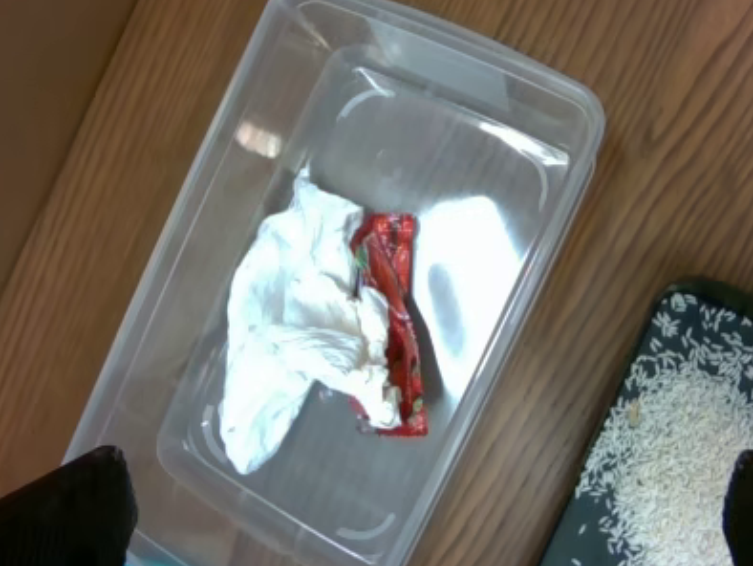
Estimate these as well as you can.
how far forward along the approach axis is the red wrapper located at (383, 241) relative to the finger tips
In cm, please.
28.5 centimeters
For the red wrapper located at (383, 241), what's the left/right correction for the gripper? In cm, please.
2.9 centimeters left
